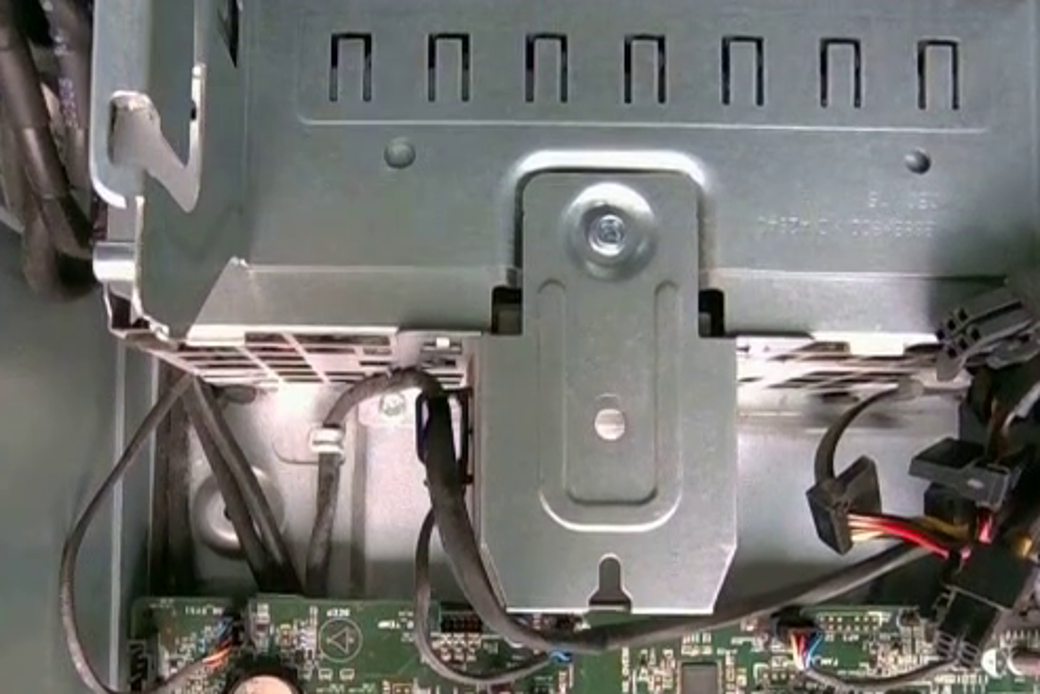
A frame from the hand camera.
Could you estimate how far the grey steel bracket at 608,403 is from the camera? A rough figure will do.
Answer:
roughly 157 mm
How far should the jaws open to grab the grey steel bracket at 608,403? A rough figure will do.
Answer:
roughly 49 mm
